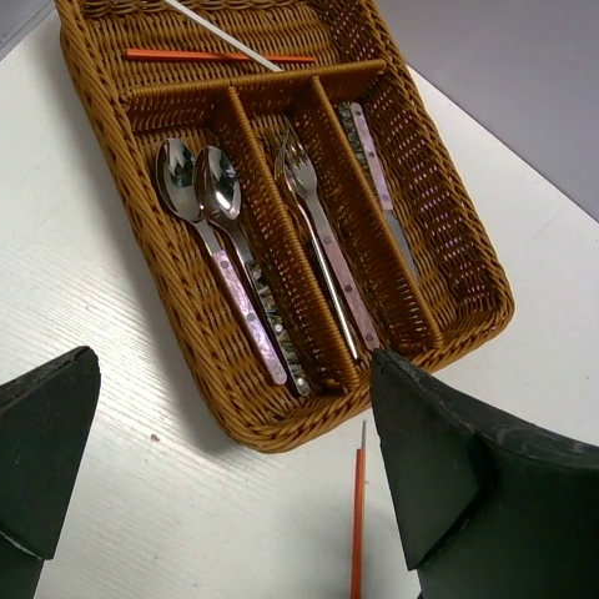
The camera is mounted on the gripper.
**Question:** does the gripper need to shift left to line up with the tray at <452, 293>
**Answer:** no

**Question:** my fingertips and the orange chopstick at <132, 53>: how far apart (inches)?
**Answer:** approx. 14.0 in

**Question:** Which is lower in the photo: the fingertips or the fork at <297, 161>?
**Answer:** the fingertips

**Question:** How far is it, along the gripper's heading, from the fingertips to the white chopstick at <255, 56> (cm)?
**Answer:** approx. 38.2 cm

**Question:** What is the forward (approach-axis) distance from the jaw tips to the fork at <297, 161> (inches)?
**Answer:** approx. 11.7 in

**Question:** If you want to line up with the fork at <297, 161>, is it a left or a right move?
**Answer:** right

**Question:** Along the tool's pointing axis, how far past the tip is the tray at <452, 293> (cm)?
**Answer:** approx. 23.0 cm

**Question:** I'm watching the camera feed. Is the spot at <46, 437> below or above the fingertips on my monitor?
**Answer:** below

